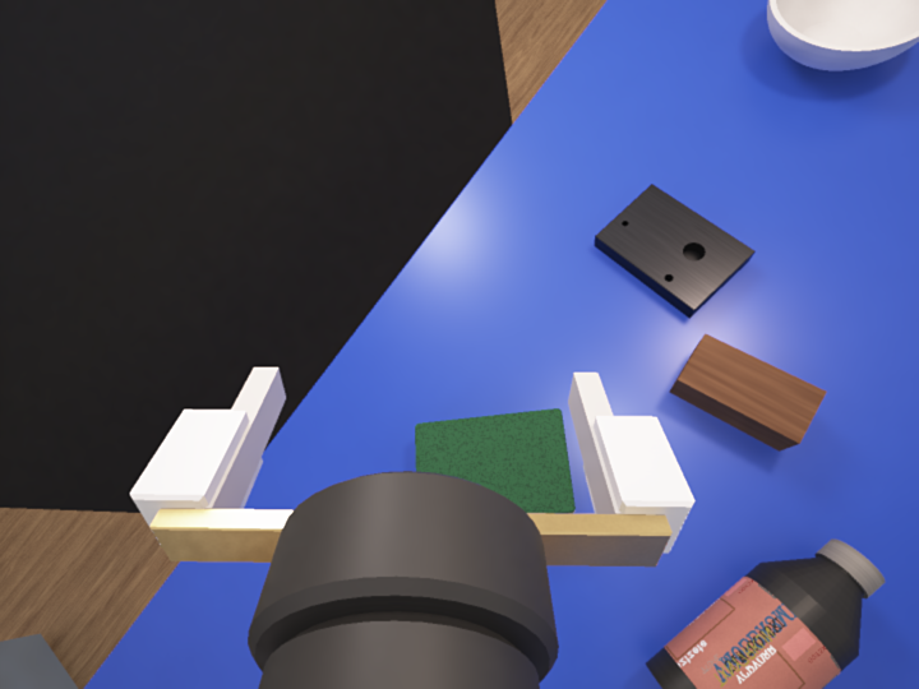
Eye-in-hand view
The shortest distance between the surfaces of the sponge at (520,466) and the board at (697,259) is 128 mm.
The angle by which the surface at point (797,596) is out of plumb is 62°.
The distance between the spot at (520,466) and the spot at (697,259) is 222 mm.
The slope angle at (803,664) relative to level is 16°.
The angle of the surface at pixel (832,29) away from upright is 90°.
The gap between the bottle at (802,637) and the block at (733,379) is 56 mm.
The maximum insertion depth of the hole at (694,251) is 12 mm.
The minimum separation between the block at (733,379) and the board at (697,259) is 26 mm.
